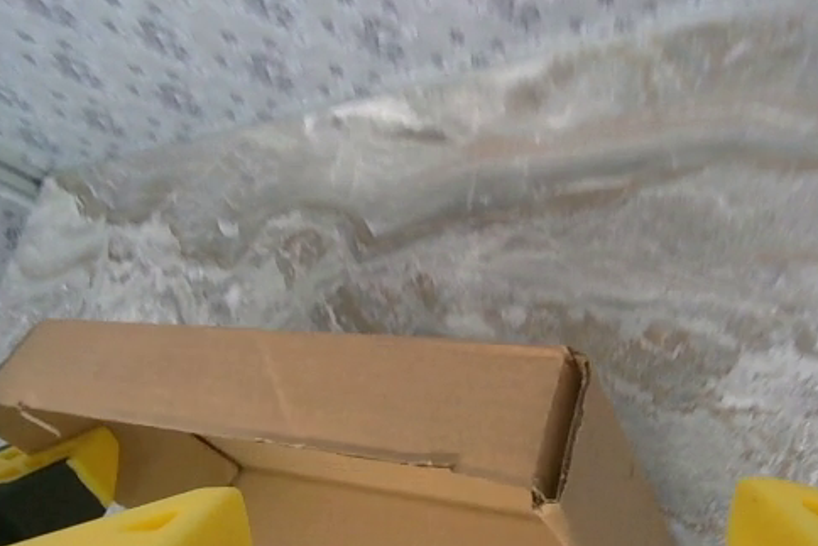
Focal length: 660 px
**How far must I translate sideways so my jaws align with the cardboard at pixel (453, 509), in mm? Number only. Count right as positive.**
-15

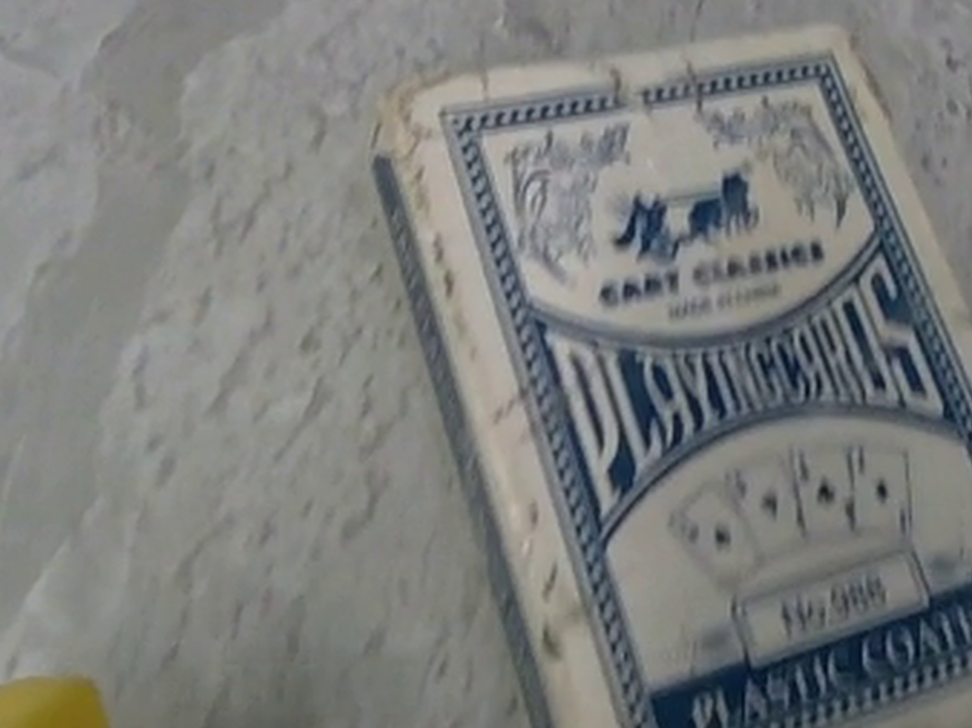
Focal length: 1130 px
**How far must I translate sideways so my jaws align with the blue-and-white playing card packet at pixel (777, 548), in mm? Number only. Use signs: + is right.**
21

